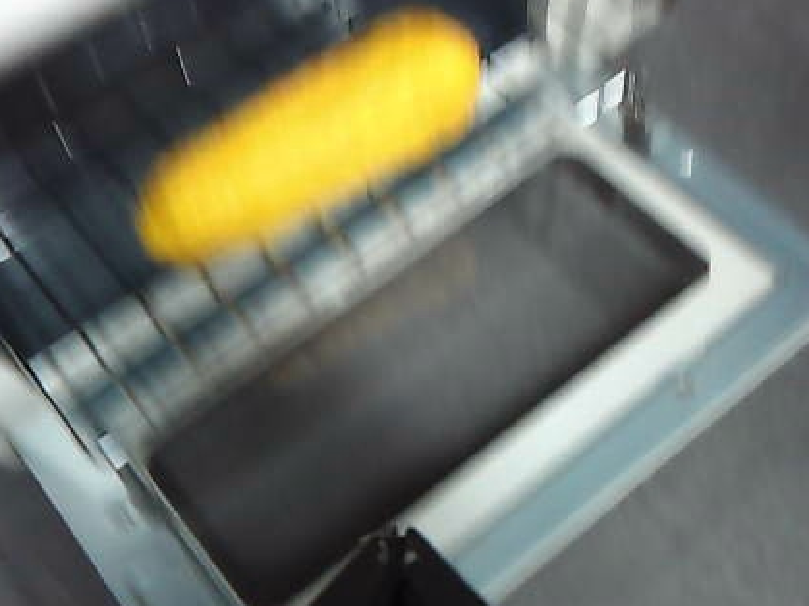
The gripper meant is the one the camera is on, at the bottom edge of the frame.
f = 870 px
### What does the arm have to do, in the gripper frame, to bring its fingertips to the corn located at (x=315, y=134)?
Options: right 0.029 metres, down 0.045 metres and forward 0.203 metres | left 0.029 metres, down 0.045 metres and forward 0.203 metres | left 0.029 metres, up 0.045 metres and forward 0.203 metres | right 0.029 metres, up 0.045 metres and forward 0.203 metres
left 0.029 metres, up 0.045 metres and forward 0.203 metres

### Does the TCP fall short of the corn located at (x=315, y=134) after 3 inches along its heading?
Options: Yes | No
Yes

